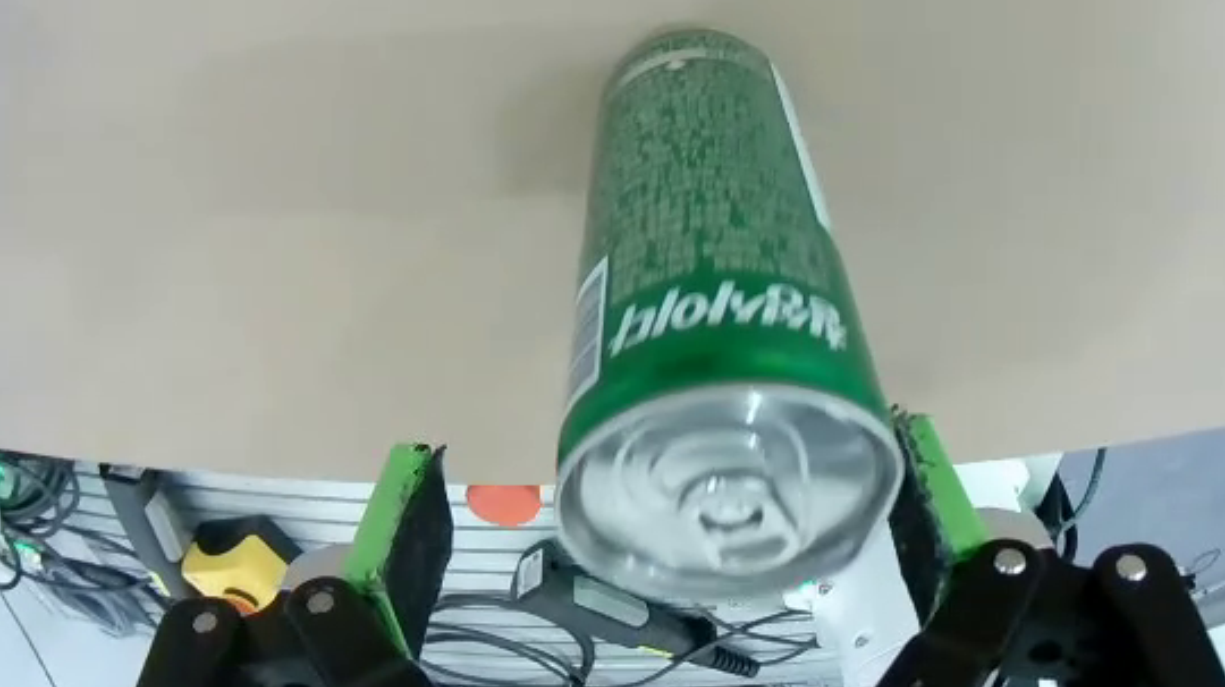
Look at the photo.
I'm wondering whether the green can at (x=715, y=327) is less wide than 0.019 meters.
No
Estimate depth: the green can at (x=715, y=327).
11.1 centimeters
